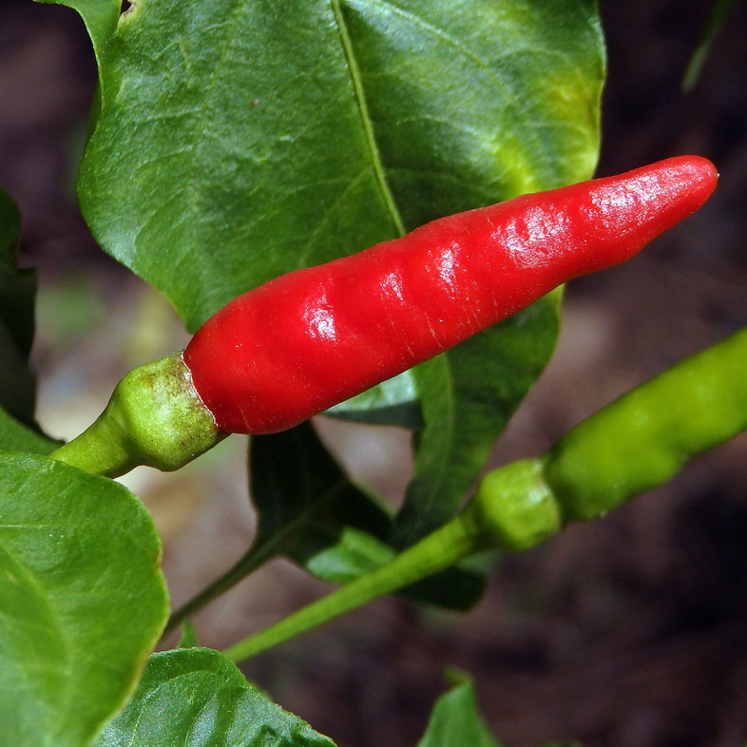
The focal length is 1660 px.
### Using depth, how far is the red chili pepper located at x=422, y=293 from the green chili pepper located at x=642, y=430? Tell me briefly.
approx 2.6 cm

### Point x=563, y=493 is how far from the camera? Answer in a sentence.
Point x=563, y=493 sits about 13.0 cm away.

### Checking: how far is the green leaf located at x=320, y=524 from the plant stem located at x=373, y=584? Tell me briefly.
approx 1.8 cm

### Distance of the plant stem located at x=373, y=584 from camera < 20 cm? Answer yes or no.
Yes

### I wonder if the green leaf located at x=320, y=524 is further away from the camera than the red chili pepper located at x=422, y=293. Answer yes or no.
Yes

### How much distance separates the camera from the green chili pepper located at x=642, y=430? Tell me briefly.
Roughly 12.7 cm.

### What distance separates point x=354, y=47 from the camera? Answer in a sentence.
Its depth is about 11.3 cm.

